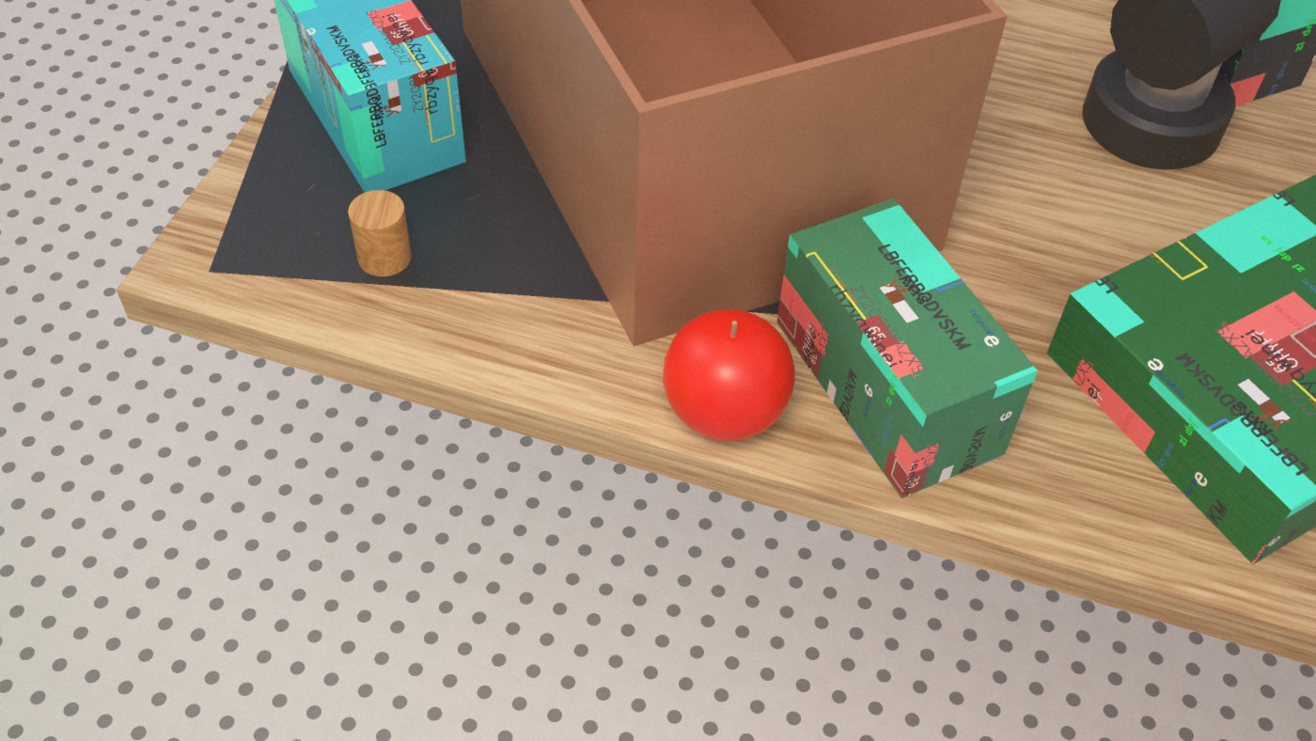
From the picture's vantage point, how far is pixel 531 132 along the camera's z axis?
2.793 ft

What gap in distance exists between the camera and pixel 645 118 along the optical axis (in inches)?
25.55

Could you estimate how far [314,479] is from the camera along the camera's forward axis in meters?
1.70

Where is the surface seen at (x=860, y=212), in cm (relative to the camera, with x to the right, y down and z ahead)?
(10.8, -8.4, 74.5)

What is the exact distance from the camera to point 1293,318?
73.6cm

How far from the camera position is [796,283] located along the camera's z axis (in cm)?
74.8

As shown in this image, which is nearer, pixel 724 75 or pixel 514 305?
pixel 514 305

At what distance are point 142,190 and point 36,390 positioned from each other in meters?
0.37

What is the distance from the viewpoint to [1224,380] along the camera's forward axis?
70.8cm

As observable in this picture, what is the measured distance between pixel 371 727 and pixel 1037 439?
0.98 meters

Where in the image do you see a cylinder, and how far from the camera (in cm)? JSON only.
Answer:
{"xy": [380, 232], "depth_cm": 77.7}

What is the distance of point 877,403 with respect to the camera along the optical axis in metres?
0.71

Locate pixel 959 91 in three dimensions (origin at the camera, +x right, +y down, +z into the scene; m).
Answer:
(0.157, -0.145, 0.727)

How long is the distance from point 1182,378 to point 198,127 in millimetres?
1711

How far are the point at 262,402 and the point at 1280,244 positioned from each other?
1.31 meters

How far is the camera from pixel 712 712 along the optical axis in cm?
152.4

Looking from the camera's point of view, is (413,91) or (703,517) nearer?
(413,91)

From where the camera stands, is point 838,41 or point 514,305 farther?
point 838,41
